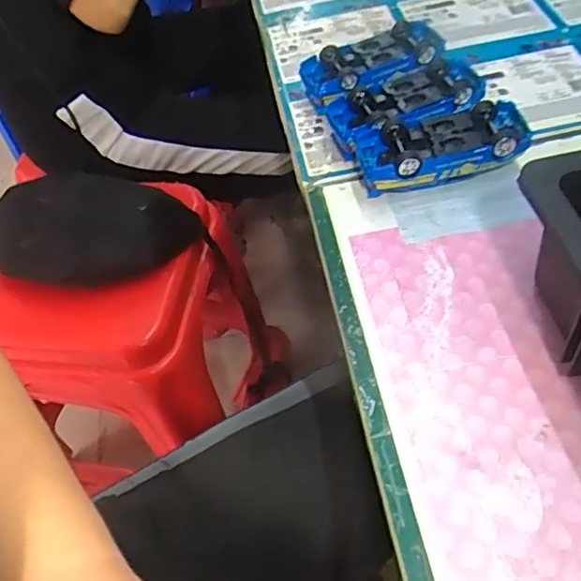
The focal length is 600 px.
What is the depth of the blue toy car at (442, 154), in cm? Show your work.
Edges: (358, 167), (528, 126)
Physical span: about 14.5 cm
Span in the image = sqrt((528 - 358)^2 + (167 - 126)^2) = 175 px
Depth = focal length * physical span / span in the image = 600 * 14.5 / 175 = 49.7 cm
